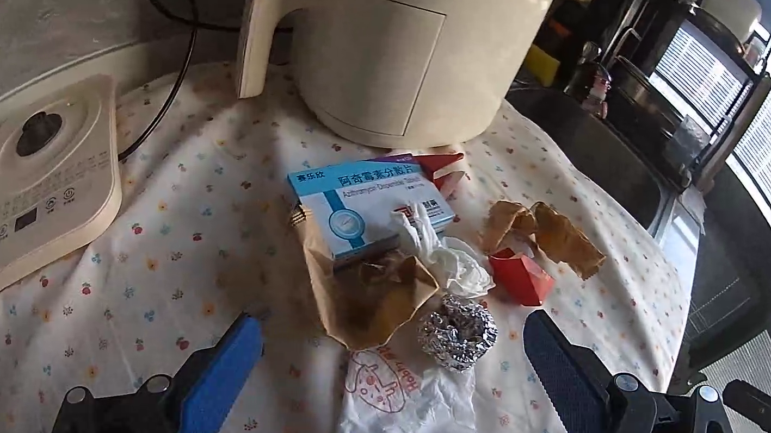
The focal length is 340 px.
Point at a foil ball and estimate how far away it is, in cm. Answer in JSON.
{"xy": [458, 333], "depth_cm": 16.7}
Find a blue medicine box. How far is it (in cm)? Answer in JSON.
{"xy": [370, 200], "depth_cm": 21.8}
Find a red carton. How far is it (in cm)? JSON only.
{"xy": [522, 279], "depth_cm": 21.5}
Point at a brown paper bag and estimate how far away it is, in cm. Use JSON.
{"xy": [372, 298], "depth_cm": 17.5}
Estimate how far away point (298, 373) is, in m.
0.16
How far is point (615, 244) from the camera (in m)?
0.29
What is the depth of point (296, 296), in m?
0.19
